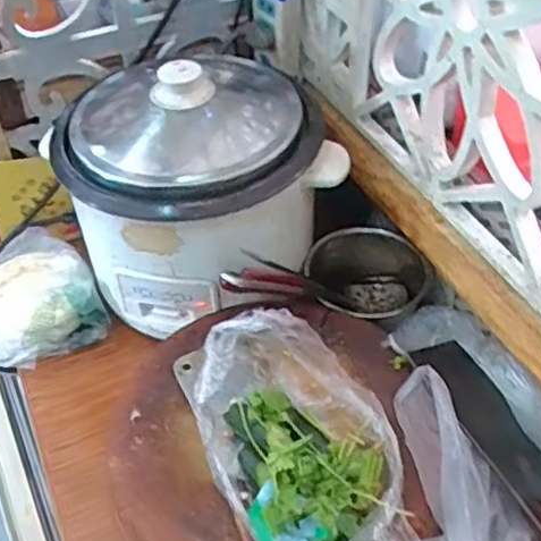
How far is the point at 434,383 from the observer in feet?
1.954

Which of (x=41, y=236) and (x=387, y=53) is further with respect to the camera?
(x=41, y=236)

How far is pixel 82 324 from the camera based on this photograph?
802 millimetres

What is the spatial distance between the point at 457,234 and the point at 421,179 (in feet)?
0.223

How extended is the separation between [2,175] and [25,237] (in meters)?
0.078

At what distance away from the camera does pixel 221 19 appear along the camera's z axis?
2.826 feet

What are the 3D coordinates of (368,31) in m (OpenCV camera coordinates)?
(0.100, -0.246, 0.730)

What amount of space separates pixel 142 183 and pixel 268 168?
0.119 m

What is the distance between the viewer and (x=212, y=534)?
1.880 ft

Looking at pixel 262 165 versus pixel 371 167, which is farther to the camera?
pixel 371 167

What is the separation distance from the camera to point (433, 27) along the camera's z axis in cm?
60.9

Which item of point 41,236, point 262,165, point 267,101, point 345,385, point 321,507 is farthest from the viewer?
point 41,236

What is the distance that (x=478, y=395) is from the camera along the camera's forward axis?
696 millimetres

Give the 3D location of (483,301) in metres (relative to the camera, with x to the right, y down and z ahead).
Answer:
(0.191, 0.027, 0.644)

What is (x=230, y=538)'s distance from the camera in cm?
57.2

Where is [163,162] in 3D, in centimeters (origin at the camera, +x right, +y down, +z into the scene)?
(-11.4, -11.5, 75.3)

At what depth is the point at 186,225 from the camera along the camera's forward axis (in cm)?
65.0

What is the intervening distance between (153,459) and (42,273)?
1.057ft

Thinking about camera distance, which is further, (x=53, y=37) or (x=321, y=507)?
(x=53, y=37)

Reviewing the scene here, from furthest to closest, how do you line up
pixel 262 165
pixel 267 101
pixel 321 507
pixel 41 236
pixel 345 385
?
1. pixel 41 236
2. pixel 267 101
3. pixel 262 165
4. pixel 345 385
5. pixel 321 507

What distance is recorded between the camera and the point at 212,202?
0.645 m

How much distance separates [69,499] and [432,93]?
516mm

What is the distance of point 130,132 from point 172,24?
0.174 metres
